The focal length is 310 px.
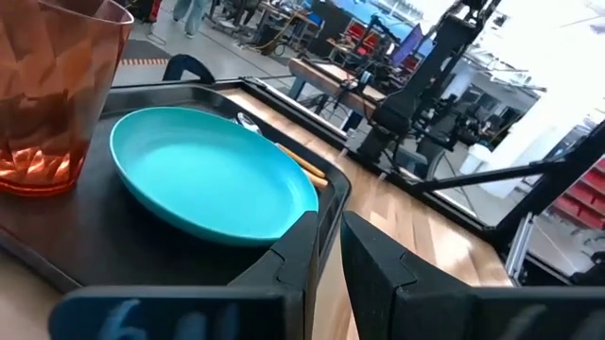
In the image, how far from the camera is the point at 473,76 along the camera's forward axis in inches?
190.61

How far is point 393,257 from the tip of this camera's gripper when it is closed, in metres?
0.040

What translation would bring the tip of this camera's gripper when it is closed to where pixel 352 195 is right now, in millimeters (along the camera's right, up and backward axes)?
(78, -22, -460)

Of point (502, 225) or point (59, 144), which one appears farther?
point (502, 225)

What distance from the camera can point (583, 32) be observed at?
14.093 feet

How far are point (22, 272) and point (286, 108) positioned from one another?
649 mm

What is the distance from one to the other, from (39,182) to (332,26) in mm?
5074

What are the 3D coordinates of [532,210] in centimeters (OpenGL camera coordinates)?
(51.6, -8.4, -68.5)

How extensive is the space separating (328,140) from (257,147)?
0.314 meters

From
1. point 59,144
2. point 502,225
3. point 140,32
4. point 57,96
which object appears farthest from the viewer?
point 140,32

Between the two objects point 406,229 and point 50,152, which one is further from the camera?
point 406,229

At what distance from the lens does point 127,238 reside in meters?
0.255

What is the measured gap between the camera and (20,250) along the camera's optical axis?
205 mm

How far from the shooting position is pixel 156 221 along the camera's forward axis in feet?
0.939

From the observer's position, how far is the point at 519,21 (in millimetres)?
4607

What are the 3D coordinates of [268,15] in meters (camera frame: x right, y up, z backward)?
(-0.605, 2.663, -5.146)

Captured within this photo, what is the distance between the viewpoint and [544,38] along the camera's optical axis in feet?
14.763

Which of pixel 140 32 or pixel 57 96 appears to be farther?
pixel 140 32

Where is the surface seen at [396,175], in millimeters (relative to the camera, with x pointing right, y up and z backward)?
(222, -5, -741)

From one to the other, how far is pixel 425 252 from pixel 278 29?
5.316 m

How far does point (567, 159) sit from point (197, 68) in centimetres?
79.3

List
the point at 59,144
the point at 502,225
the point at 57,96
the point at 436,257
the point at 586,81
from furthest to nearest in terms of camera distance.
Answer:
the point at 586,81 → the point at 502,225 → the point at 436,257 → the point at 59,144 → the point at 57,96

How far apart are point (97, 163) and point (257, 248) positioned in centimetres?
18.6

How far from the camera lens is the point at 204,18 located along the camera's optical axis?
5.285 m

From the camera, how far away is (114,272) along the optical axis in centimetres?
22.6

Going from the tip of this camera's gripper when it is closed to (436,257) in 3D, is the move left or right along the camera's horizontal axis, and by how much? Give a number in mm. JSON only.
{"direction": "right", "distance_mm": 217}

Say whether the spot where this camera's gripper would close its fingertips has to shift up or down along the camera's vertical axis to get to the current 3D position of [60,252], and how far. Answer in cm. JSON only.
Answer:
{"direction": "down", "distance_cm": 3.8}
